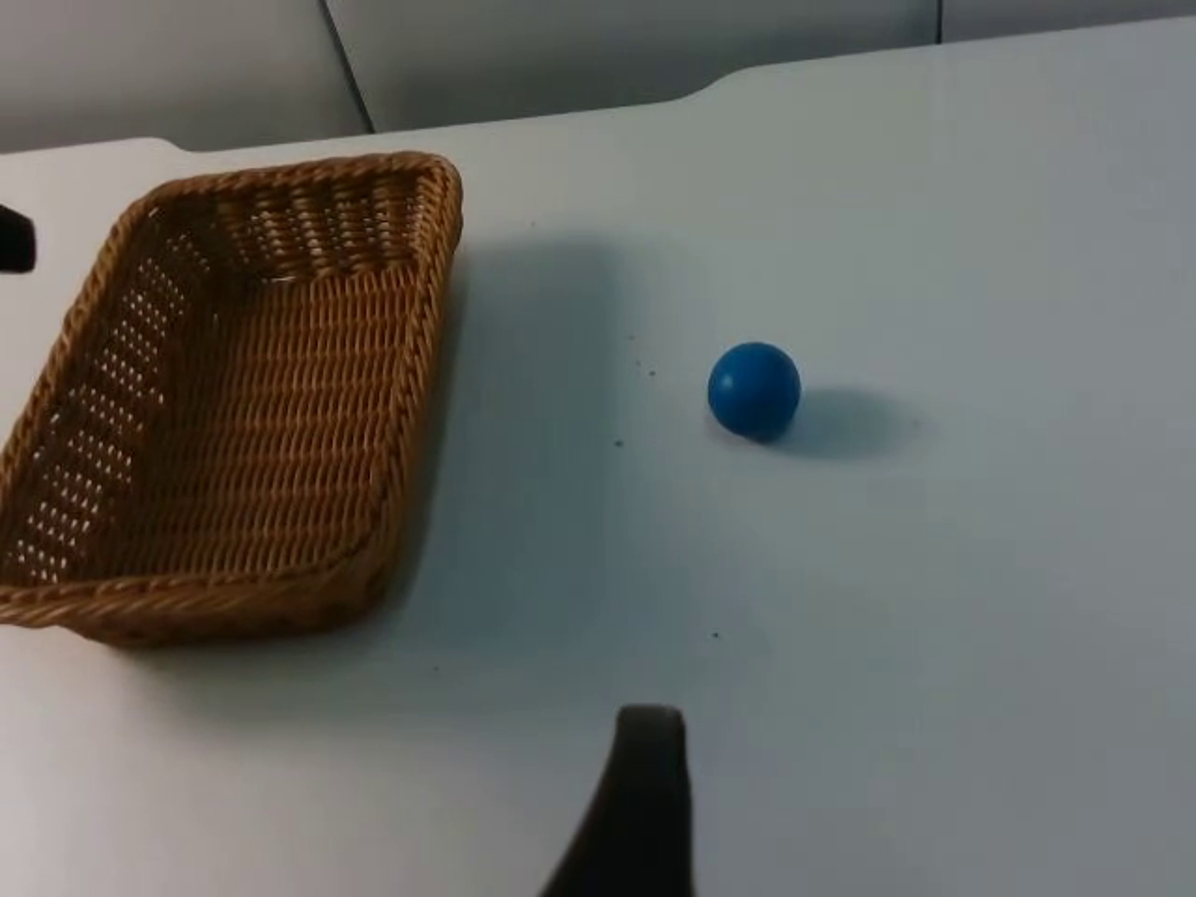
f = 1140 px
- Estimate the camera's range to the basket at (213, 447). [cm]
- 58 centimeters.
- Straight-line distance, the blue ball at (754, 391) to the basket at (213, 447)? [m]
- 0.28 meters.
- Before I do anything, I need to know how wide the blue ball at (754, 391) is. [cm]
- 4 centimeters.
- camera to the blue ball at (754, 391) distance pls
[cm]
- 51 centimeters.
